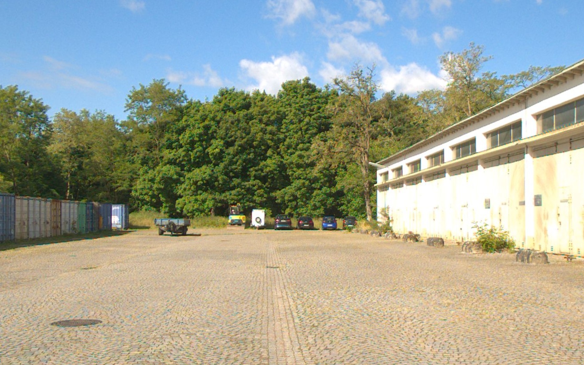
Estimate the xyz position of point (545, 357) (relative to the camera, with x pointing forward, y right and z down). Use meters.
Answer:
(7.53, 2.66, 1.75)

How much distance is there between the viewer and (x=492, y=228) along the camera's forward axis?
86.4 feet

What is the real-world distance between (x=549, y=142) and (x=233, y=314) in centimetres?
1727

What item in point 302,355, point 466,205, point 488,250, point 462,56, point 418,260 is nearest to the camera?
point 302,355

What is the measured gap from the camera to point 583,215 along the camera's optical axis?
2266 centimetres

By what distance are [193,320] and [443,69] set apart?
61222mm

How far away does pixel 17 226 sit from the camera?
41.0 m

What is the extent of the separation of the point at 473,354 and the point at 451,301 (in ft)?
15.0

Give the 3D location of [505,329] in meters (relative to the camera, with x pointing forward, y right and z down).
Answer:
(9.17, 2.72, 1.79)

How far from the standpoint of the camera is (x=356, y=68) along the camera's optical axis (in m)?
65.0

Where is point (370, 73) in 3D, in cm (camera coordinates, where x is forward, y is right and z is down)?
(6576, 710, -940)

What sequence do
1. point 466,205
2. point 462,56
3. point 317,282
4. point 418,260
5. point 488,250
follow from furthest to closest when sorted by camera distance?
1. point 462,56
2. point 466,205
3. point 488,250
4. point 418,260
5. point 317,282

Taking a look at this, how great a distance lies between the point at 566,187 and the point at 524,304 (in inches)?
534

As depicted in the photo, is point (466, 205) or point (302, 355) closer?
point (302, 355)

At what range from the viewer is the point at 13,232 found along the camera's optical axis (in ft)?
132

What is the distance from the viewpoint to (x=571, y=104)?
2366cm

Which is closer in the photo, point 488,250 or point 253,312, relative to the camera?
point 253,312

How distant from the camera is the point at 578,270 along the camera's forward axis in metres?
17.6

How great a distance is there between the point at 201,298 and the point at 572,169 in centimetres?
1450

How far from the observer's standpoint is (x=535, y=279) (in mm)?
15839

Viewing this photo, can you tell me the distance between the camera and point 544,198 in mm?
25830

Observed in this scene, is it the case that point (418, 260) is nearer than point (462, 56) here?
Yes

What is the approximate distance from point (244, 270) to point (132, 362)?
15199mm
